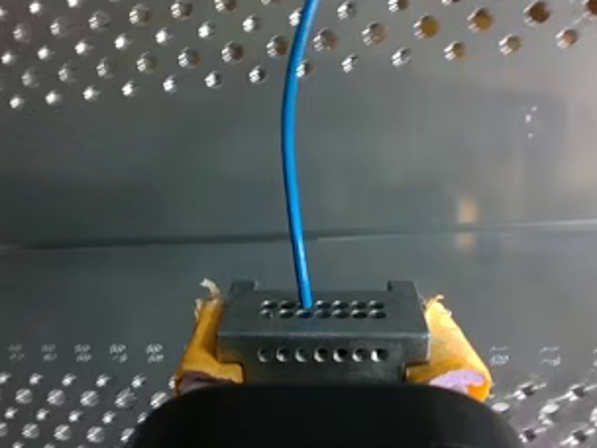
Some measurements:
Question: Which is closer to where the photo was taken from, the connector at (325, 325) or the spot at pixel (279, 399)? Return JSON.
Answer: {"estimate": "spot at pixel (279, 399)"}

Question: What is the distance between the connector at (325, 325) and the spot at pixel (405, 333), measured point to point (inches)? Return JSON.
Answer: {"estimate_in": 0.6}

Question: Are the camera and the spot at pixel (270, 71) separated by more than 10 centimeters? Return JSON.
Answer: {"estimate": true}

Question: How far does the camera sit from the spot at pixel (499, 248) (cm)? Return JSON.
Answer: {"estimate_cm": 23.5}

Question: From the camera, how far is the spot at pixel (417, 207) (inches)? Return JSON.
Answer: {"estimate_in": 9.5}

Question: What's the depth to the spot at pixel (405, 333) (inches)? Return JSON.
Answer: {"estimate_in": 4.4}

